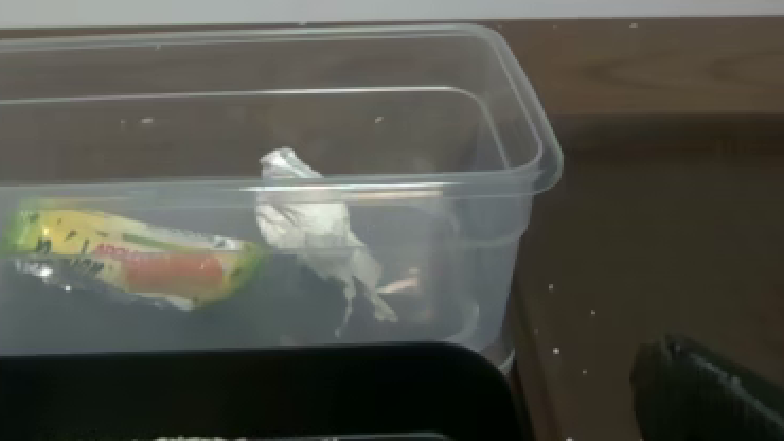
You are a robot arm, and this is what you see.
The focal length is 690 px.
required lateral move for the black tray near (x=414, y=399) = right
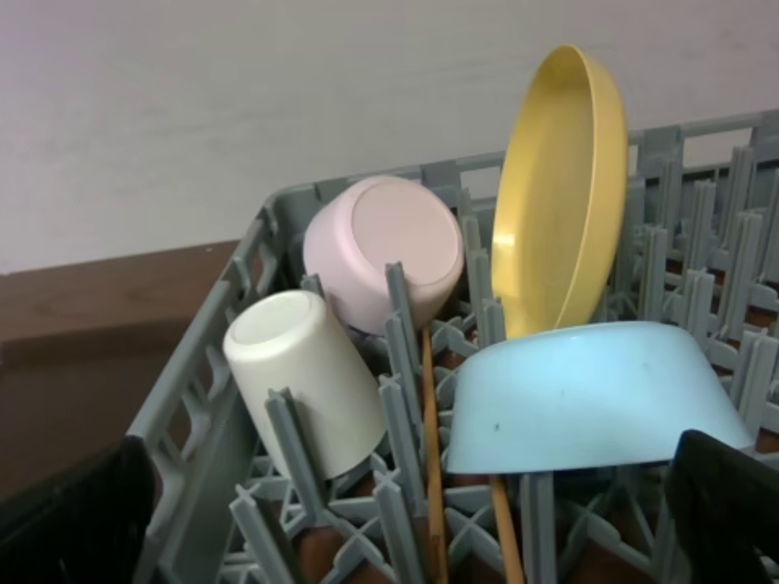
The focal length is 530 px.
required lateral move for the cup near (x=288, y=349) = left
